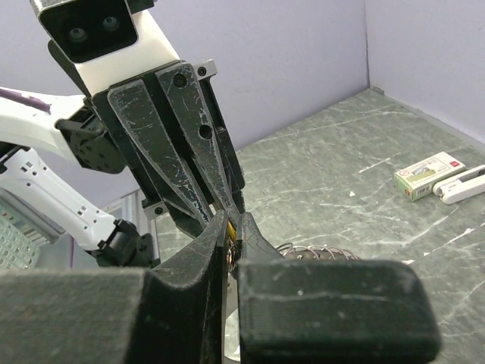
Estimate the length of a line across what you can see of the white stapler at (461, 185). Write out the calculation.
Physical size ≈ 4.4 cm
Opposite edges: (457, 174), (466, 198)
Size in the image = √((466 − 457)² + (198 − 174)²) = 26 px
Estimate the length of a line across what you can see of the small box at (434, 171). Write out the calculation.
Physical size ≈ 11.7 cm
Opposite edges: (399, 189), (457, 160)
Size in the image = √((457 − 399)² + (189 − 160)²) = 65 px
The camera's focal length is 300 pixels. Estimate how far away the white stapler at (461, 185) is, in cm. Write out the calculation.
Depth = focal length × physical size / size in the image = 300 × 4.4 / 26 = 50.8 cm
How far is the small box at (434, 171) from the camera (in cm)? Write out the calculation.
Depth = focal length × physical size / size in the image = 300 × 11.7 / 65 = 54.0 cm
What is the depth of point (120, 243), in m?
0.546
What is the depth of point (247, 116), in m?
0.842
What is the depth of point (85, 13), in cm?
14.4
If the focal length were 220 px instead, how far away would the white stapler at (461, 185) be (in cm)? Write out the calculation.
Depth = focal length × physical size / size in the image = 220 × 4.4 / 26 = 37.2 cm
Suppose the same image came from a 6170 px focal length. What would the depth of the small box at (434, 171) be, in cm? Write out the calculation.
Depth = focal length × physical size / size in the image = 6170 × 11.7 / 65 = 1110.6 cm
